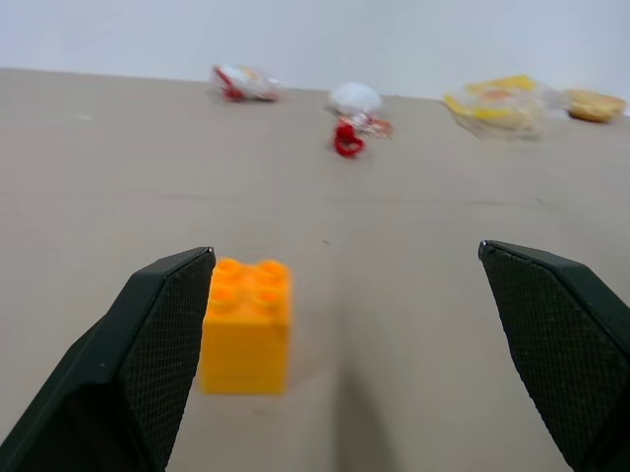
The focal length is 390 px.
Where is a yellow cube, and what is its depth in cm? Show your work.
Position in the image: (252, 341)
Edges: (241, 394), (250, 265)
Span in the image = sqrt((250 - 241)^2 + (394 - 265)^2) = 129 px
Physical span ≈ 4.7 cm
Depth = focal length * physical span / span in the image = 390 * 4.7 / 129 = 14.2 cm
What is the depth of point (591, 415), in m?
0.063
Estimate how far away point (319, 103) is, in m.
0.540
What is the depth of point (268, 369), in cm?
13.9
